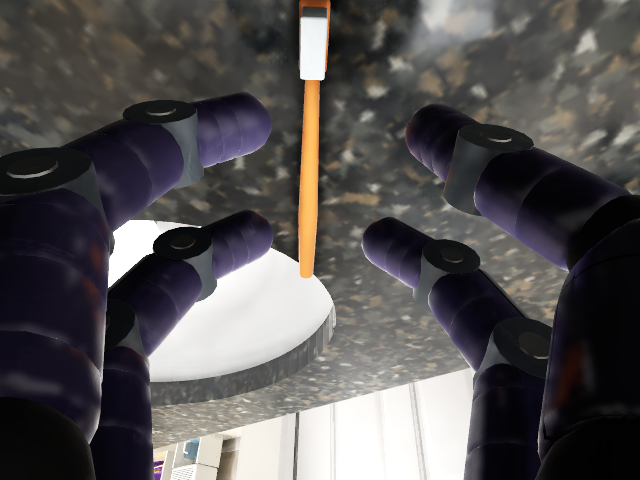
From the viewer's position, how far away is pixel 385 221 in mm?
159

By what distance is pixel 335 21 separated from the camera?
0.562ft

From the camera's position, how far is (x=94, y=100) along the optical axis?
201mm

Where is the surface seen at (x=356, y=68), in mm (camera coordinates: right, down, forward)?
(16, -75, 187)

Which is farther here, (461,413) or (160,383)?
(461,413)

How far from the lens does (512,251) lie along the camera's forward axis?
0.934ft

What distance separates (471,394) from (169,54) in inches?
51.47

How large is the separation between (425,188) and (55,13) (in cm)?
19.1

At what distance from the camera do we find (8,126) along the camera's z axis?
0.698ft

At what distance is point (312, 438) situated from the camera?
1539 mm

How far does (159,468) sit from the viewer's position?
3.839m

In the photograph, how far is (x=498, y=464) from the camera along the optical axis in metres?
0.086

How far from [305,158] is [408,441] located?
130.2 centimetres

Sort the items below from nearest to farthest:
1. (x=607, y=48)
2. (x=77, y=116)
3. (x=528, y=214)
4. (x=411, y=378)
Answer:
(x=528, y=214) < (x=607, y=48) < (x=77, y=116) < (x=411, y=378)

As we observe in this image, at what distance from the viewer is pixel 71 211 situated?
0.249 ft

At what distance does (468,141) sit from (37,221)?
95 millimetres

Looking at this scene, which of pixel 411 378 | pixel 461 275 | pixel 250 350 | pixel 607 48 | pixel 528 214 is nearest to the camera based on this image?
pixel 528 214

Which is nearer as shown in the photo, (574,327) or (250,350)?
(574,327)

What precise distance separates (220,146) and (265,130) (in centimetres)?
1.7

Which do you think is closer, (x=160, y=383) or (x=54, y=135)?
(x=54, y=135)

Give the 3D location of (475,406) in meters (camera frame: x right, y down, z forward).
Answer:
(0.038, 0.041, 0.104)

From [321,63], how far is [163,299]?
0.109 meters

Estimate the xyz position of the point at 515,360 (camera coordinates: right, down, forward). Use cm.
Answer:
(4.9, 3.0, 10.6)
